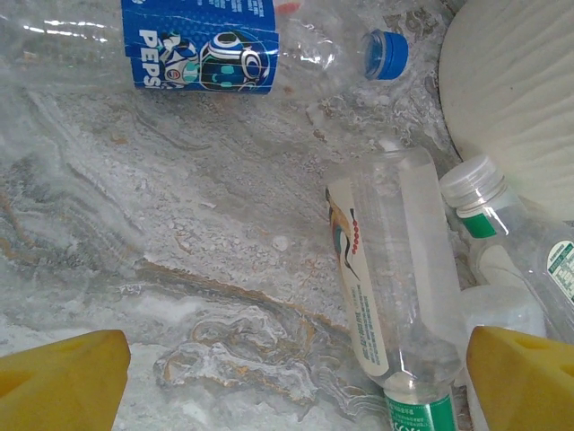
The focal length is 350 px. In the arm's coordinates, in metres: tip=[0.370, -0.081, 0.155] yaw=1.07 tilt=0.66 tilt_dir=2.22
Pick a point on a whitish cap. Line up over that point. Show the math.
Whitish cap: at (472, 180)
Going straight down, the gripper lands at: (230, 303)
Offset right in the image ~ 0.159 m
Offset up in the image ~ 0.080 m
Image right, in the arm's axes = (cos(yaw), sin(yaw)) = (cos(1.07), sin(1.07)) = (0.480, 0.877)
Image up, in the arm's axes = (-sin(yaw), cos(yaw)) = (-0.877, 0.480)
Move = offset right * image right + offset up * image up = 0.159 * (0.480, 0.877) + 0.080 * (-0.877, 0.480) = (0.006, 0.178) m
New position = tip + move = (0.370, -0.081) + (0.006, 0.178) = (0.376, 0.097) m
Length of the move = sqrt(0.006**2 + 0.178**2) = 0.178 m
Lined up to begin with (within 0.02 m)? 0.178 >= 0.02, so no
